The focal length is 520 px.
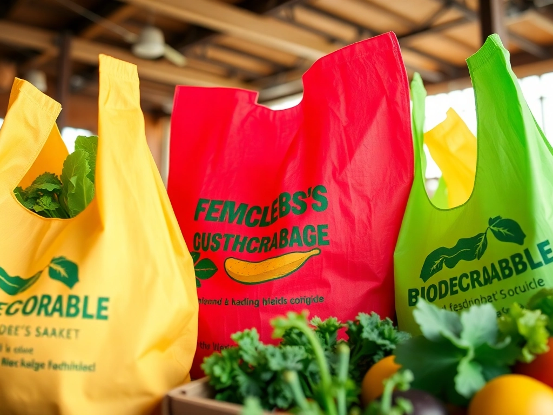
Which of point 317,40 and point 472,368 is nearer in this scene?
point 472,368

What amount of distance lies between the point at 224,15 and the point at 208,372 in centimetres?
358

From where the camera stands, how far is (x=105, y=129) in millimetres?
617

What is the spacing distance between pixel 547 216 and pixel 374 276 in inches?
9.9

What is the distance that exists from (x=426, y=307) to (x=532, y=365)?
11cm

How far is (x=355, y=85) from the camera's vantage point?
83 cm

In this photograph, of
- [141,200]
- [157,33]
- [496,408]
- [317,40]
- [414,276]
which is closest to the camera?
[496,408]

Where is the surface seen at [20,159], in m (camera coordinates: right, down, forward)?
(-0.34, -0.07, 0.69)

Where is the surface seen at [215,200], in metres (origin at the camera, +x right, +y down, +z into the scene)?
(-0.10, -0.01, 0.85)

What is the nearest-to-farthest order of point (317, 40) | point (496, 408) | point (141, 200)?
point (496, 408), point (141, 200), point (317, 40)

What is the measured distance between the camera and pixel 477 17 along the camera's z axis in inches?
158

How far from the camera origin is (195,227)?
0.84m

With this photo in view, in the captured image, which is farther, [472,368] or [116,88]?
[116,88]

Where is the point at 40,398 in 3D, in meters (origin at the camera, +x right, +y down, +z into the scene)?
(-0.24, 0.20, 0.52)

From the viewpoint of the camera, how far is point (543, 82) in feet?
19.0

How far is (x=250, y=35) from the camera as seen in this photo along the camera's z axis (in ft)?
13.0

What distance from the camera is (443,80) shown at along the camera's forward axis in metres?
5.64

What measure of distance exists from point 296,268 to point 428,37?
14.9 feet

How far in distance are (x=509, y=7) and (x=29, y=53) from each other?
14.5 ft

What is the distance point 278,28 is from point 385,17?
92 cm

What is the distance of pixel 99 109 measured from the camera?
0.62m

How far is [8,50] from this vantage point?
5122 millimetres

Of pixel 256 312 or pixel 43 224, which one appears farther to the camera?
pixel 256 312
